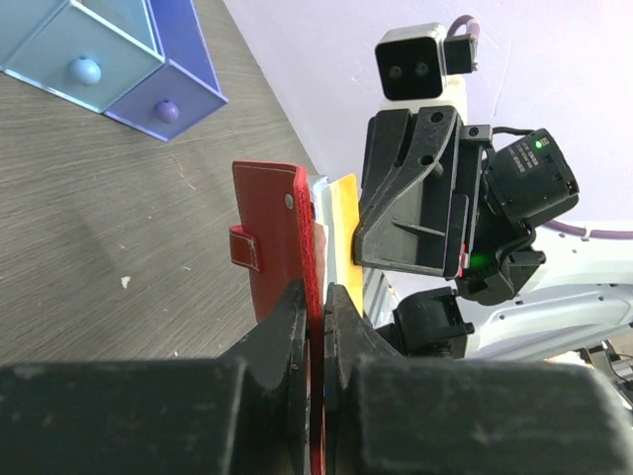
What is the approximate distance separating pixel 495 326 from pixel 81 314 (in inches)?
15.85

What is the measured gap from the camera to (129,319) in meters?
0.288

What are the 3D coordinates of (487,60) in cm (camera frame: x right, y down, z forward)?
(27.3, -28.2, 67.7)

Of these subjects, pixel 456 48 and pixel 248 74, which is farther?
pixel 248 74

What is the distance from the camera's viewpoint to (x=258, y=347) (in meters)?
0.087

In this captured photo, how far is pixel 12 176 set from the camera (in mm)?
260

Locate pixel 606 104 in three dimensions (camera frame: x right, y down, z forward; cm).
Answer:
(45.3, -20.8, 65.6)

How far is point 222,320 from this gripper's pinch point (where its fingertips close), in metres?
0.241

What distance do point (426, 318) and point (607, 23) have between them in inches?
21.00

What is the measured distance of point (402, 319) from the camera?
0.506 m

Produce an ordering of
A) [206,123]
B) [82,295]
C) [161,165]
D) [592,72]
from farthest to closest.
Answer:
[592,72] → [206,123] → [161,165] → [82,295]

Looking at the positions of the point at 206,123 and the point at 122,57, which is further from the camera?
the point at 206,123

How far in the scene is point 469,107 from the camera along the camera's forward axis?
70.1 centimetres

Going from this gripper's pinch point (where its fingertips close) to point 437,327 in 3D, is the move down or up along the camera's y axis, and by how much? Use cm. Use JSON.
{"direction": "down", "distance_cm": 8.2}

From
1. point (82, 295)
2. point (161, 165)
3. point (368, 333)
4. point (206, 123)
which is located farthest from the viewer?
point (206, 123)

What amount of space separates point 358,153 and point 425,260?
1.772ft

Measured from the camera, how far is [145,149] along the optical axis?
380 millimetres

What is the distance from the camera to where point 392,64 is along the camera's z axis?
27.9 centimetres

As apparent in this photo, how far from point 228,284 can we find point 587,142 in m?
0.621

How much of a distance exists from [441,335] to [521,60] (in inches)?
18.63

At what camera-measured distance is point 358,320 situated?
4.10 inches

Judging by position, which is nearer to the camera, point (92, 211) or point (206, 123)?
point (92, 211)

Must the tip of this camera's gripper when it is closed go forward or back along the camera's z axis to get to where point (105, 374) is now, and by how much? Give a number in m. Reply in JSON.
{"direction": "back", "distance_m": 0.116}

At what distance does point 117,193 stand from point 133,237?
0.038m

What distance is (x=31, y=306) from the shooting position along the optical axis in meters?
0.236

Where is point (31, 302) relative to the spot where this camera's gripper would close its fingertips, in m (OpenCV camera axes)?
(-0.157, 0.017, 0.088)

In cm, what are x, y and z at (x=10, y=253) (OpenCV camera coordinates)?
(-17.1, 0.9, 23.9)
